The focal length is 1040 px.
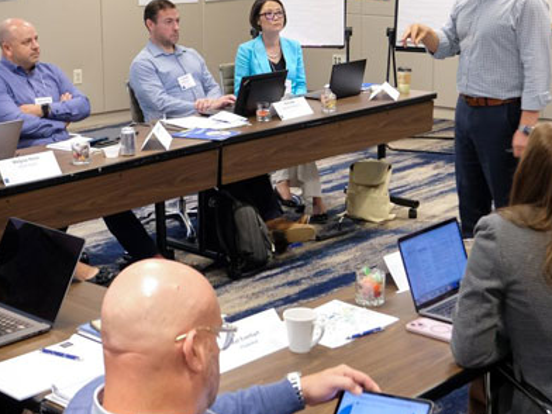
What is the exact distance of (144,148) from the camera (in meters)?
4.86

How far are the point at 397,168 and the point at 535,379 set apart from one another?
5101 millimetres

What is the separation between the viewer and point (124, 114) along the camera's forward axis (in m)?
9.15

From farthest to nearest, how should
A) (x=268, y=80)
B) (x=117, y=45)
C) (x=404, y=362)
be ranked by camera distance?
(x=117, y=45) → (x=268, y=80) → (x=404, y=362)

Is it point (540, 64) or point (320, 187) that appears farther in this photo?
point (320, 187)

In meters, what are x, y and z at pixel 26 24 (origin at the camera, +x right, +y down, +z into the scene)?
(-1.26, -0.92, 5.24)

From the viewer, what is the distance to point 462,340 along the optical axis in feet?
7.98

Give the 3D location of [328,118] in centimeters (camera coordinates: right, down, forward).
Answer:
(29, -48, 563)

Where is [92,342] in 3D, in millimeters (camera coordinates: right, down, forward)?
(-461, 339, 2665)

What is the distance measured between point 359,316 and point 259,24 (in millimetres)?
3448

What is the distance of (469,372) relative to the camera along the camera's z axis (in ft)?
8.21

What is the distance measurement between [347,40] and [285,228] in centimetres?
329

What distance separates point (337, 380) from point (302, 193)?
4324 mm

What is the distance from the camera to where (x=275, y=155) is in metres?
5.36

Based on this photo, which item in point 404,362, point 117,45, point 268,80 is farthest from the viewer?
point 117,45

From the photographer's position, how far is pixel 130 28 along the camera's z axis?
9.05m

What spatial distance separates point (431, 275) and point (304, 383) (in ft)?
2.61

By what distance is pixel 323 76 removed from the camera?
10006 millimetres

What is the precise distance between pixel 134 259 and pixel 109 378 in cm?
376

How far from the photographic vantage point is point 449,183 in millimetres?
7008

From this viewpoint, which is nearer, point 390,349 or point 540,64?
point 390,349

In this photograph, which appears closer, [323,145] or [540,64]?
[540,64]

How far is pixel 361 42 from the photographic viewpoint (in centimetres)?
975
